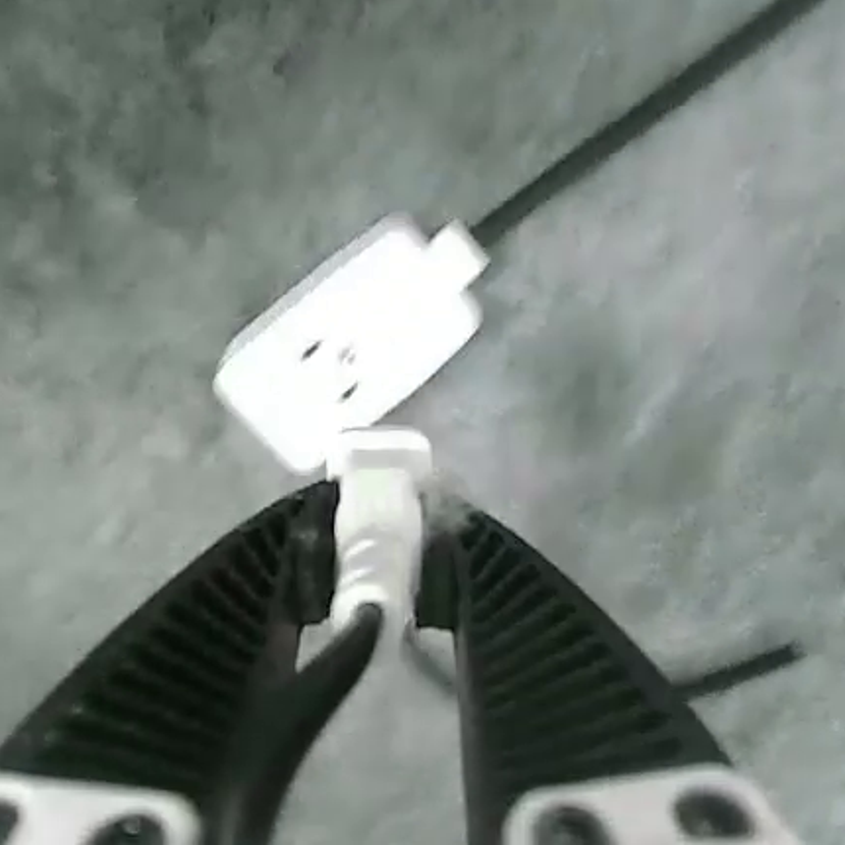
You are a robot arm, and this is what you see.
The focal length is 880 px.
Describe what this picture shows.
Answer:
A gripper with black ribbed fingers holds a white plug on a dark cord next to a white outlet socket with its own dark cord, on a mottled grey surface.
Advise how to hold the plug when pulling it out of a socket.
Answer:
Grip its white body, not the cord.
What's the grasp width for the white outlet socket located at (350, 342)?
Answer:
approx. 0.035 meters
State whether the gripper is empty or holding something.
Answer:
The gripper is holding a white plug between its fingers.
